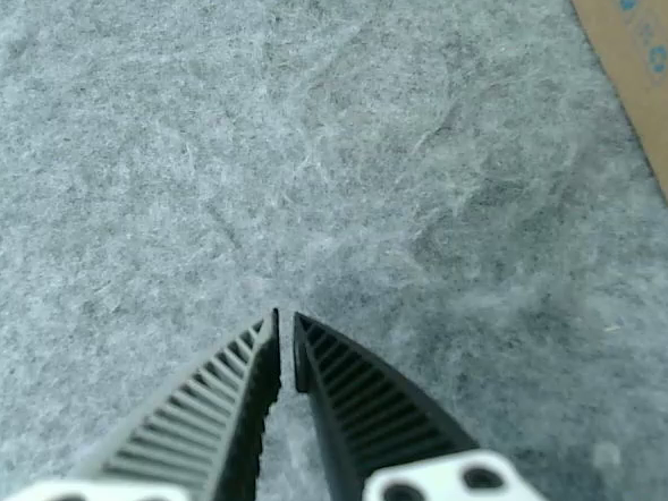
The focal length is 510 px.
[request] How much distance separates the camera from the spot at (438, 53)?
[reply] 19.2 cm
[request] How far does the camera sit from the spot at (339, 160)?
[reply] 18.2 cm
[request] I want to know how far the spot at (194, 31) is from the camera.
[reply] 21.0 cm
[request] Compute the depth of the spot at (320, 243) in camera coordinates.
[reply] 17.3 cm
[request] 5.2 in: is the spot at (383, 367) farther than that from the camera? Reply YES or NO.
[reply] NO
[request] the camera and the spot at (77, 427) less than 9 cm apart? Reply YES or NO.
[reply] NO
